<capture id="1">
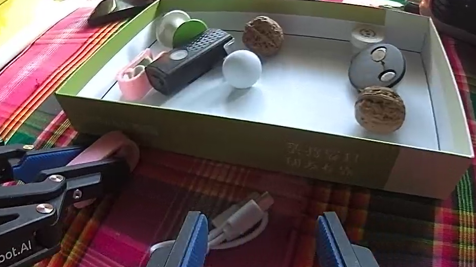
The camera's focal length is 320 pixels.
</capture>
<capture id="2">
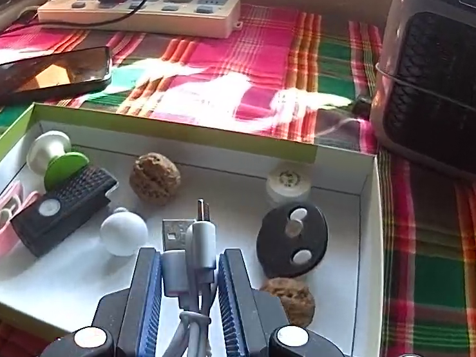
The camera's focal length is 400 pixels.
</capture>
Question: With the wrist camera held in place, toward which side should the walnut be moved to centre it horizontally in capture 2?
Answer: Right.

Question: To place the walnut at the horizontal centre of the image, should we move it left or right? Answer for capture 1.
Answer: Left.

